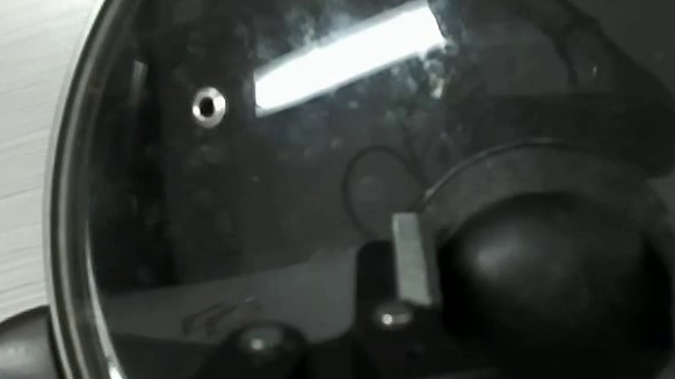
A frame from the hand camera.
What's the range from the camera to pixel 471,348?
The depth is 15.1 cm.
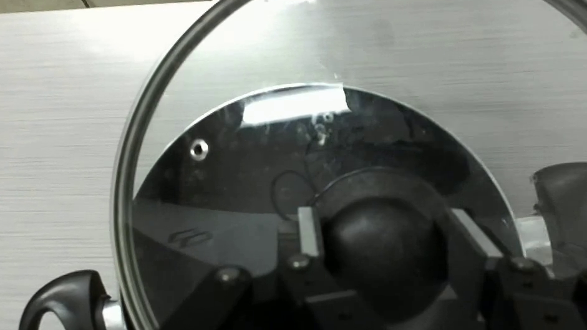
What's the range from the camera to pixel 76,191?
The depth is 39.1 cm.
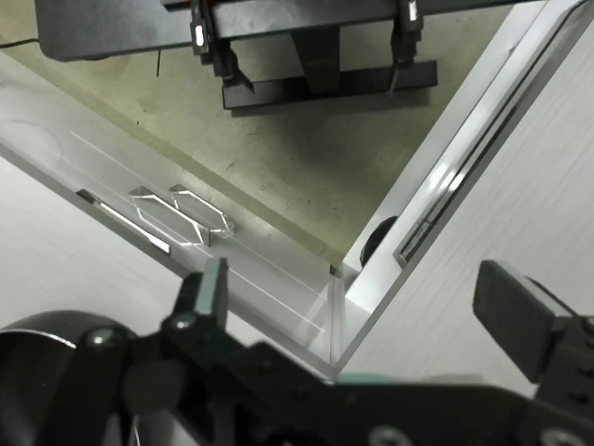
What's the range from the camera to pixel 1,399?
The depth is 54.6 cm.
